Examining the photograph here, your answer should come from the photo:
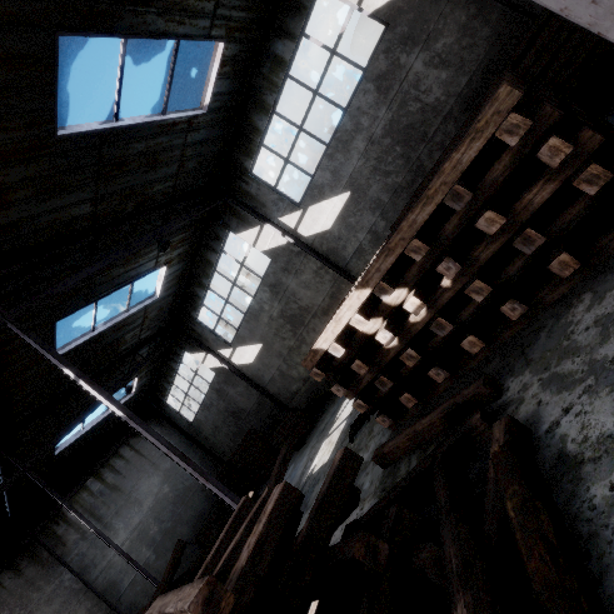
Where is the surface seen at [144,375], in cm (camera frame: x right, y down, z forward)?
(-853, 352, 2084)

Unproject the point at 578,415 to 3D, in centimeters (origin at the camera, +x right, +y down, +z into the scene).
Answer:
(224, 88, 355)

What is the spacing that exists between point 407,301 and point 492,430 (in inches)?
74.5

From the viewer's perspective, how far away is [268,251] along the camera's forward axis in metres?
14.4

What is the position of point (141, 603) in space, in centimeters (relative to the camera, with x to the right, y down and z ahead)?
(-748, 1321, 1885)

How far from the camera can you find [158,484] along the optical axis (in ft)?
72.3

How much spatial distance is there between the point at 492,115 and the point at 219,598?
486cm

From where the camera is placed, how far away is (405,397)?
6.59 m

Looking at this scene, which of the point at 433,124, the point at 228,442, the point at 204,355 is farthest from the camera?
the point at 228,442

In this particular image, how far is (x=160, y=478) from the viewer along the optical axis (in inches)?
876

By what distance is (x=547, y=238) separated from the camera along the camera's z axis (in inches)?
185

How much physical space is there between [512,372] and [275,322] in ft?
38.7

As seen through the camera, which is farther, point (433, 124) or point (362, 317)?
point (433, 124)

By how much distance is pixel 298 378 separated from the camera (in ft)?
57.1

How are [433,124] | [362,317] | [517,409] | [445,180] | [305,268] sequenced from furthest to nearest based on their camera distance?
1. [305,268]
2. [433,124]
3. [362,317]
4. [445,180]
5. [517,409]

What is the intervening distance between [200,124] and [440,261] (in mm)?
8665

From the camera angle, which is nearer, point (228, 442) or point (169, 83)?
point (169, 83)

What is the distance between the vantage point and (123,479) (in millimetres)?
21437

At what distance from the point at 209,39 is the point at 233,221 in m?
6.31

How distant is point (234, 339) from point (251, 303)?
96.8 inches

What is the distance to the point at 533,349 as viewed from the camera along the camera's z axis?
15.8 ft

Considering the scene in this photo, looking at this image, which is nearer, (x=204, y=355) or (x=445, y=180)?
(x=445, y=180)

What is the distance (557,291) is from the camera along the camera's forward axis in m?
4.96
